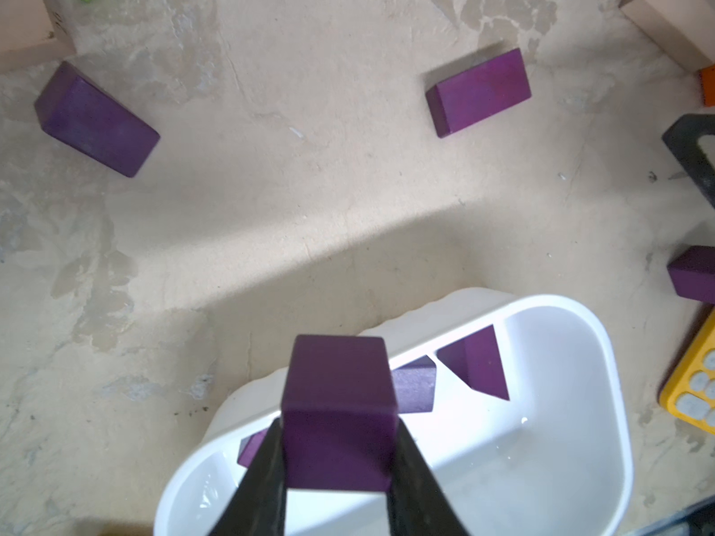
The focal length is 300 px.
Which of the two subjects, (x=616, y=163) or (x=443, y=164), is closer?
(x=443, y=164)

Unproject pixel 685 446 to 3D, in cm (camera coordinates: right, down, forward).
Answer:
(28.8, 14.7, 28.9)

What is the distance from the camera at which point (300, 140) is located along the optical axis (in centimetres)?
17.6

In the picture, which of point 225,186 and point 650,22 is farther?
point 650,22

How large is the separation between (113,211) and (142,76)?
71mm

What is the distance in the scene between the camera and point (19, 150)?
0.146 metres

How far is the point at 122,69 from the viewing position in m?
0.151

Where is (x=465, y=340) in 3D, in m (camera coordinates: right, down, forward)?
(0.067, 0.042, 0.195)

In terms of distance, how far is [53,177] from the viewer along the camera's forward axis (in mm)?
152

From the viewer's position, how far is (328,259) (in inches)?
7.53

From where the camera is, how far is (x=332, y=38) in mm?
171

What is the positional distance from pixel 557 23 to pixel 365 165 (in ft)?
0.499

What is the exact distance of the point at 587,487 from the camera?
202 millimetres

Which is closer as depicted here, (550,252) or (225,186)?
(225,186)

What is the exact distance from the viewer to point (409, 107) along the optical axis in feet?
0.612

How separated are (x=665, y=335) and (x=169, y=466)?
0.385 metres

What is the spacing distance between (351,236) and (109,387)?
172 millimetres

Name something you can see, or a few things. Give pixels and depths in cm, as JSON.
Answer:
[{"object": "white glossy storage bin", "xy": [573, 417], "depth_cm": 20.8}, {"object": "small dark purple cube", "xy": [337, 380], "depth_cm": 8.1}]
